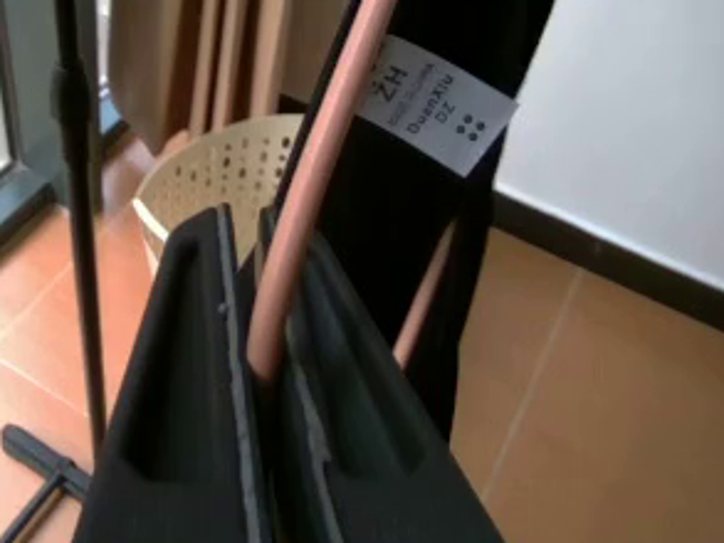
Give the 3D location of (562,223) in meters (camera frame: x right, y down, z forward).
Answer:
(0.342, -0.087, 1.546)

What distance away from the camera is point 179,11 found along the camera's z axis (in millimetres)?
1319

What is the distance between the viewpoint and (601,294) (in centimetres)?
154.7

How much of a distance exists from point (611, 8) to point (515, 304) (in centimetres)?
49.9

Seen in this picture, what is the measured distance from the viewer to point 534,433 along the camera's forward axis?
134.9 cm

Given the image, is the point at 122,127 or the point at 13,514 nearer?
the point at 13,514

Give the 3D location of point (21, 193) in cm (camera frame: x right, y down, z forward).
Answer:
(-64.3, -15.0, 143.9)

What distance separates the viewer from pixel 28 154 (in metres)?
1.478

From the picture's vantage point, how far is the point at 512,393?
138.2cm

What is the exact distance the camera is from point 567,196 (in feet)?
4.994

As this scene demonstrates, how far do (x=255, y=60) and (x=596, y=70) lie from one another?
0.550m

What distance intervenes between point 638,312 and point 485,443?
0.415 m

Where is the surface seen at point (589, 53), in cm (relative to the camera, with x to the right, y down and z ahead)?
(33.7, -33.7, 134.3)

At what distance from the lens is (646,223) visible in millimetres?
1493

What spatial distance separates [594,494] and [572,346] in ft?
0.855

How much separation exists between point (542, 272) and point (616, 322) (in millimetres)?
147

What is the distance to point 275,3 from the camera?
1329mm

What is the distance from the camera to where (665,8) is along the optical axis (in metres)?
1.259

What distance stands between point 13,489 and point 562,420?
2.834 feet
